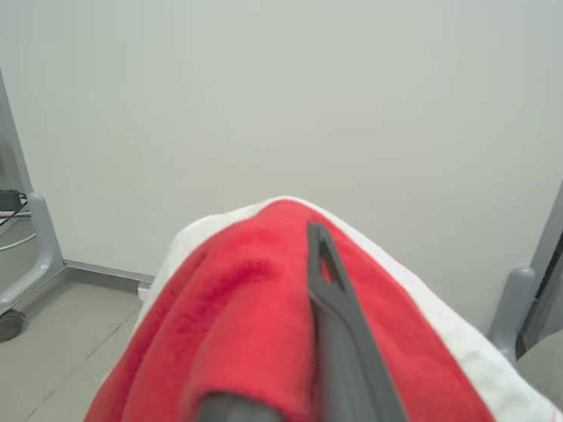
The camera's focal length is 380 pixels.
Input: Compute the depth of the spot at pixel (x=551, y=383) in camera coordinates. Use a full sentence.
Output: Seen from the camera, the spot at pixel (x=551, y=383) lies at a depth of 32.5 centimeters.
Input: Can you tell me whether the spot at pixel (x=355, y=196) or the spot at pixel (x=485, y=39) is closer to the camera? Use a full sentence.
Output: The nearer to the camera, of the spot at pixel (x=355, y=196) and the spot at pixel (x=485, y=39), is the spot at pixel (x=485, y=39).
Input: The spot at pixel (x=21, y=127) closer than the spot at pixel (x=457, y=6)? (Y/N)
Output: N.
